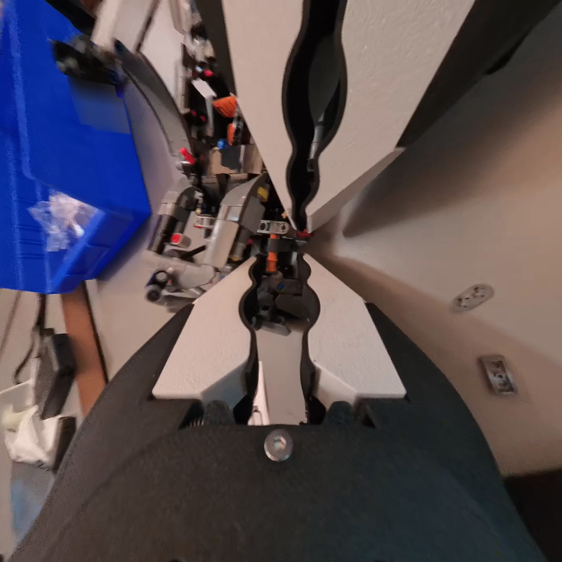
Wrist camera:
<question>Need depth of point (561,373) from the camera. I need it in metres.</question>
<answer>Its depth is about 0.097 metres.</answer>
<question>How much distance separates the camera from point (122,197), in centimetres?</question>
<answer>About 24.7 centimetres from the camera.</answer>
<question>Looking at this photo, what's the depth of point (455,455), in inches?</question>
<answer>I'd estimate 2.0 inches.</answer>
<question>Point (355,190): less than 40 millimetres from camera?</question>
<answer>No</answer>
